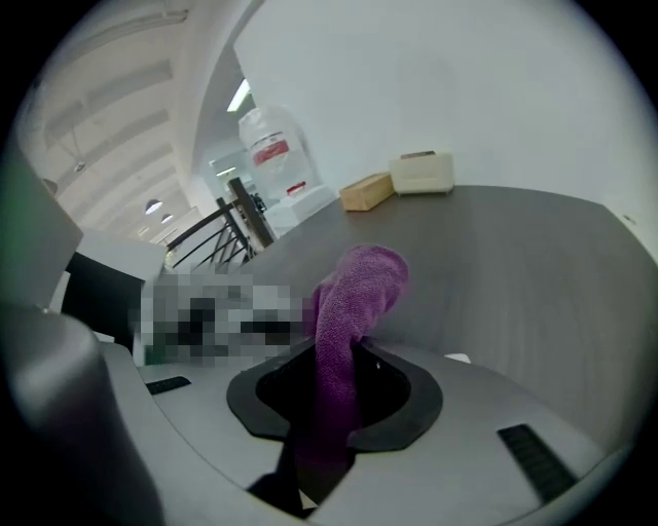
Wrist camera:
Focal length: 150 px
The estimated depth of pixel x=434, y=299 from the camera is 176 mm.
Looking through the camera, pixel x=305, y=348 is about 81 mm away.
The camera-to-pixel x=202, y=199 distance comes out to 3499 mm.
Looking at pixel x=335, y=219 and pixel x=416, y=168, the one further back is pixel x=335, y=219.
